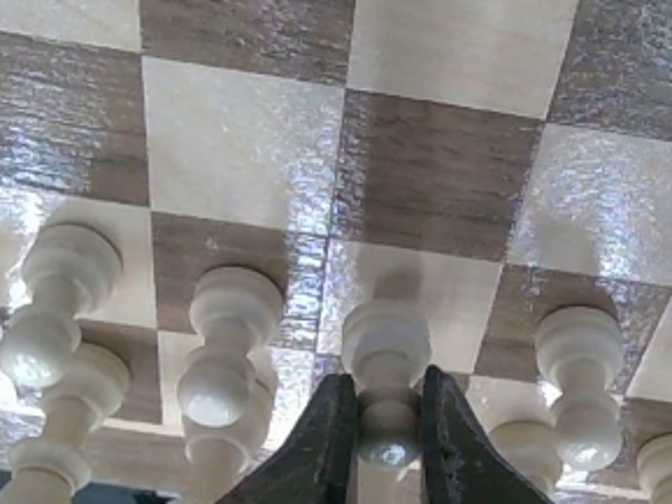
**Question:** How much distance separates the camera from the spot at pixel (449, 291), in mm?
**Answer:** I'd estimate 162 mm.

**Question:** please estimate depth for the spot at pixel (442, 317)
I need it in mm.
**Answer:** It's 167 mm away.

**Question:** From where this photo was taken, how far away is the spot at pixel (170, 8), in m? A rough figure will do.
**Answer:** 0.13 m or so.

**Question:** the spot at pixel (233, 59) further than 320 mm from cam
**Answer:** nope

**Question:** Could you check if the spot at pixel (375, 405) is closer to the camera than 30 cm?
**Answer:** yep

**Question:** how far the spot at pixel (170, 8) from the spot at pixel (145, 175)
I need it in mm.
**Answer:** approx 31 mm

